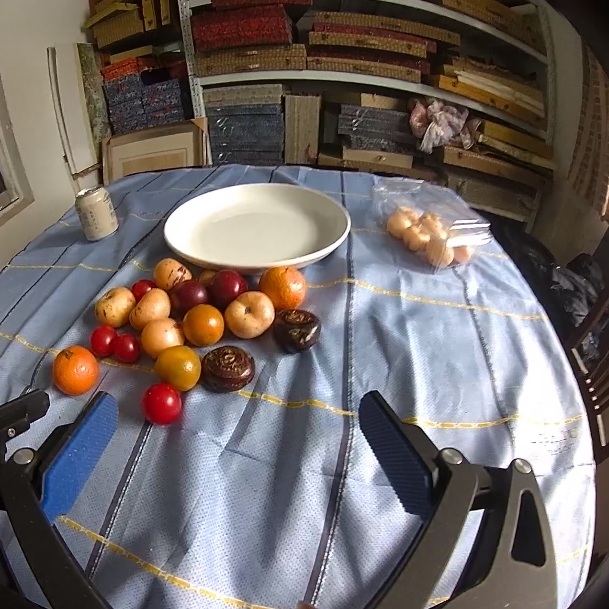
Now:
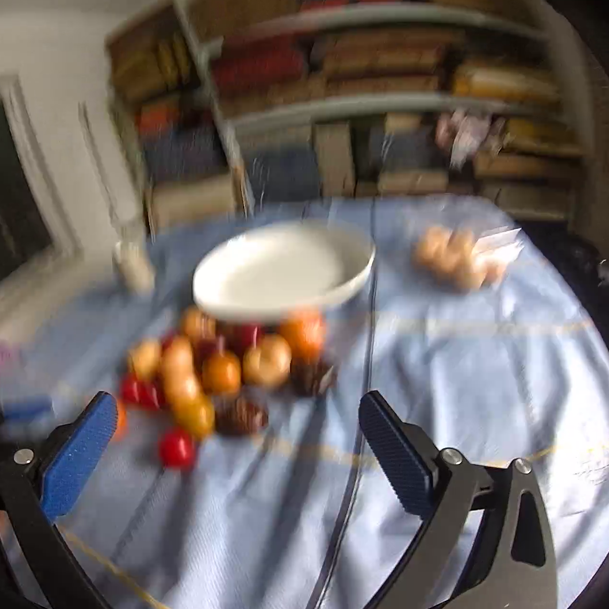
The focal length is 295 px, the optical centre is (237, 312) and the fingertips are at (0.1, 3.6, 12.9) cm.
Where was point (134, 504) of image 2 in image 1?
[120, 467]
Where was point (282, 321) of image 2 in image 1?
[262, 277]
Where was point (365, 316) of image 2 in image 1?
[342, 279]
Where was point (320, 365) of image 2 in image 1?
[303, 322]
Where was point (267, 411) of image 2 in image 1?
[253, 364]
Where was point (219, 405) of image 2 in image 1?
[203, 358]
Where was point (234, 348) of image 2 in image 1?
[215, 302]
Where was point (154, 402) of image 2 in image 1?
[131, 355]
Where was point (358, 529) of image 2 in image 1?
[356, 479]
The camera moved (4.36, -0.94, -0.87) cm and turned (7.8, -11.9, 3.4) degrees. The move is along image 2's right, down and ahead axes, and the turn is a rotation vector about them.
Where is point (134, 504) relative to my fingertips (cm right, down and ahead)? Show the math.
Match in image 1: (120, 467)
Lens distortion: too large to triangulate
Depth ≈ 20.1 cm
Right of the camera ≈ -8.8 cm
Down from the camera ≈ 16.4 cm
Offset = (right, down, depth) − fingertips = (-8.8, 16.4, 20.1) − (0.1, 3.6, 12.9) = (-8.9, 12.8, 7.2) cm
Would closing now pinch that exact spot? no
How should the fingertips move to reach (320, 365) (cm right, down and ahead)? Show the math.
Match in image 1: (303, 322)
Lens distortion: small
With the camera's turn undone = (303, 322) rotated by (-7.8, 11.9, -3.4) degrees = (375, 359)
Disparity in x = 375 − 320 = 55 px
Pixels from centre = 375 − 237 = 138 px
Depth = (focal length × move right − pixels from centre × move ahead) / disparity = (295 × 4.36 − 138 × (-0.87)) / 55 = (1286.2 − (-120.06)) / 55 = 1406.26 / 55 = 25.6 cm
Right of the camera ≈ 7.6 cm
Down from the camera ≈ 4.8 cm
Offset = (right, down, depth) − fingertips = (7.6, 4.8, 25.6) − (0.1, 3.6, 12.9) = (7.5, 1.2, 12.7) cm
Would closing now pinch that exact spot? no
